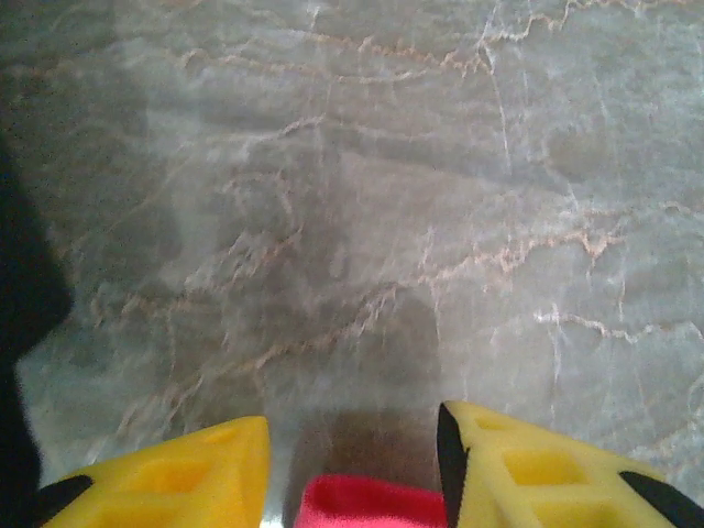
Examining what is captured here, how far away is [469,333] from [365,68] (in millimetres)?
64

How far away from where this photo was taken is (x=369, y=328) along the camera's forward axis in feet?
0.326

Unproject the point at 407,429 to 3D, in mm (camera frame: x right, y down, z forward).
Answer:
(15, 40, 105)

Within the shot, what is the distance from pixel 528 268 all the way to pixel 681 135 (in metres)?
0.050

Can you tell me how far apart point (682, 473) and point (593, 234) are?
7.6cm

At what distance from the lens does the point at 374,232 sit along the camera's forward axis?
9.6 cm

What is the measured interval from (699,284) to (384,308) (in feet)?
0.278

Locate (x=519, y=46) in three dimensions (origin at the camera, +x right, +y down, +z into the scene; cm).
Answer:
(3.8, -4.8, 9.5)

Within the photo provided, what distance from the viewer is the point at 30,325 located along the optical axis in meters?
0.088

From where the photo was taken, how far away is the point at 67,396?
91 mm

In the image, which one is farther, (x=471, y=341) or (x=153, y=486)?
(x=471, y=341)

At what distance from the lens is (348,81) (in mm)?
90

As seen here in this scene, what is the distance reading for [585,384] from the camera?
111 mm

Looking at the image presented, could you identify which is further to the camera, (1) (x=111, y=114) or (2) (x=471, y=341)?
(2) (x=471, y=341)

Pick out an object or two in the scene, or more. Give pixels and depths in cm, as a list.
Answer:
- red t-shirt (369, 508): 9.2 cm

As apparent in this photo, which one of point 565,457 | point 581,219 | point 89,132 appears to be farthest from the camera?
point 581,219

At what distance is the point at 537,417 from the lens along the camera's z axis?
4.36 inches

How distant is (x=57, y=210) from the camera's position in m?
0.085
